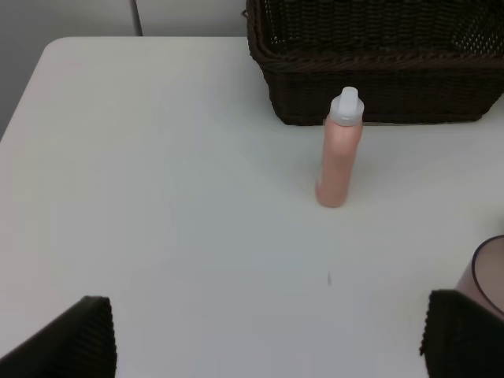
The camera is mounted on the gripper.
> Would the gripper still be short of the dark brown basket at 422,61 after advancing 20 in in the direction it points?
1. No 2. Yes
1
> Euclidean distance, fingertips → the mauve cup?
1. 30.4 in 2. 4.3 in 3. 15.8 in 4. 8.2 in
4
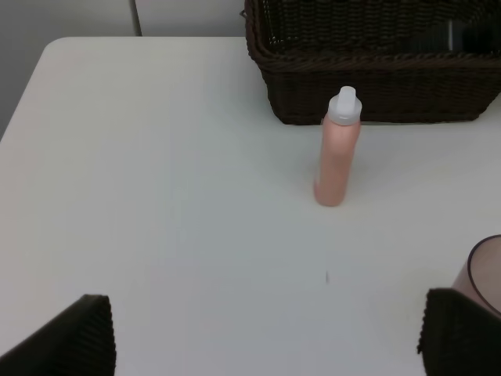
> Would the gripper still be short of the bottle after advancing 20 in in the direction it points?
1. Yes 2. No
2
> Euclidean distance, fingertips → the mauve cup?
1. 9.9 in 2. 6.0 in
1
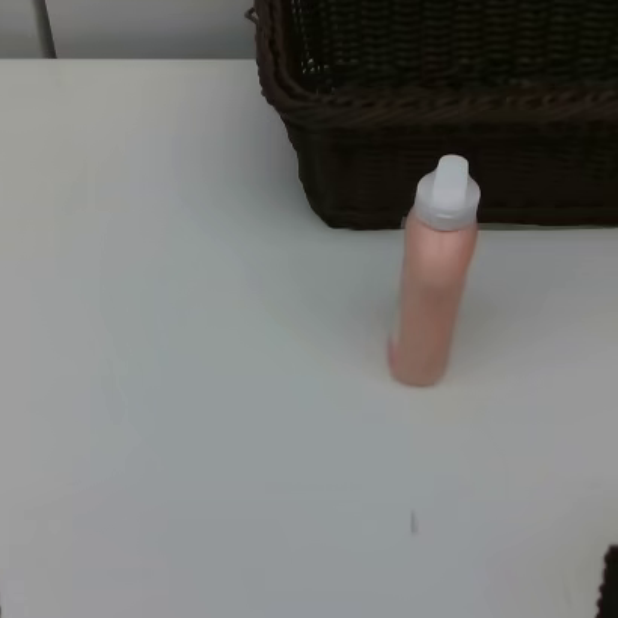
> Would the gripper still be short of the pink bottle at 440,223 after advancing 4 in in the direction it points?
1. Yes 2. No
1
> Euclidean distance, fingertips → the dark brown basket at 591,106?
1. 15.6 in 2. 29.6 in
1
